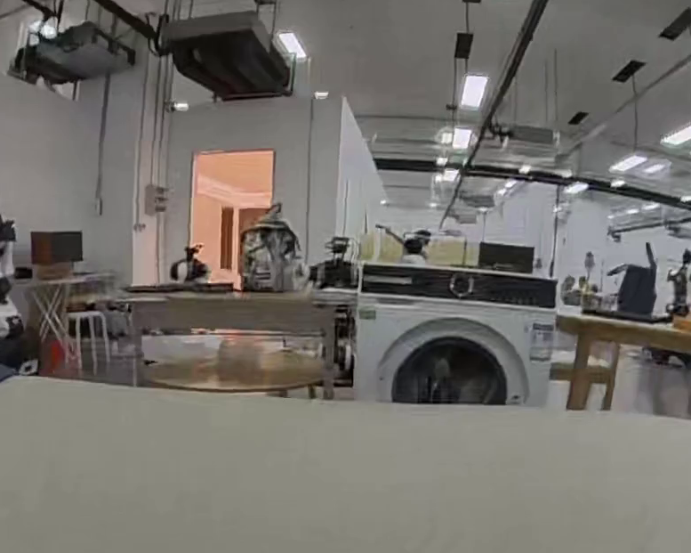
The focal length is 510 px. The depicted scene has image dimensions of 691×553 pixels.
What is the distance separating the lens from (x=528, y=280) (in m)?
1.443

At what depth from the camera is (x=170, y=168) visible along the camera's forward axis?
6810 mm

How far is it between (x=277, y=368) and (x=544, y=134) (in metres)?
7.862

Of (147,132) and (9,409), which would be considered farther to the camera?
(147,132)

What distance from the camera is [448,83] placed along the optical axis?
9.003m

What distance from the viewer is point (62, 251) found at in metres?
5.246

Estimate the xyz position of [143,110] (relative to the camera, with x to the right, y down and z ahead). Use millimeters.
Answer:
(-2549, -2269, 6181)

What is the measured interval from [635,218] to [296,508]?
8885 millimetres

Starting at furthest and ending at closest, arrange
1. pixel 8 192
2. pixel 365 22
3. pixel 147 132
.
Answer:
pixel 365 22 > pixel 147 132 > pixel 8 192

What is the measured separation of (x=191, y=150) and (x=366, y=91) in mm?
3813

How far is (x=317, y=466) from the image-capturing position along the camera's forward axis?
639 mm

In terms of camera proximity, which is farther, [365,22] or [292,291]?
[365,22]

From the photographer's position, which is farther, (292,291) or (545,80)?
(545,80)

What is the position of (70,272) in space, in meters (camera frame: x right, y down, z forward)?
(-2.962, -0.201, 5.059)

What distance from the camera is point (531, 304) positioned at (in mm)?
1431

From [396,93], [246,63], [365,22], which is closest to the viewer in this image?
[246,63]

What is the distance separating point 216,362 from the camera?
2017 millimetres

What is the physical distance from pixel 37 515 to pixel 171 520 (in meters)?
0.158

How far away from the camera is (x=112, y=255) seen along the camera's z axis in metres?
6.084

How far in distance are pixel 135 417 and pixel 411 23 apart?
885.4 centimetres

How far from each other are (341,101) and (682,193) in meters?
6.106

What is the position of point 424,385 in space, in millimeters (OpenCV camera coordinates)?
(243, 326, 1508)

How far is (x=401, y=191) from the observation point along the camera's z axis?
8784 mm
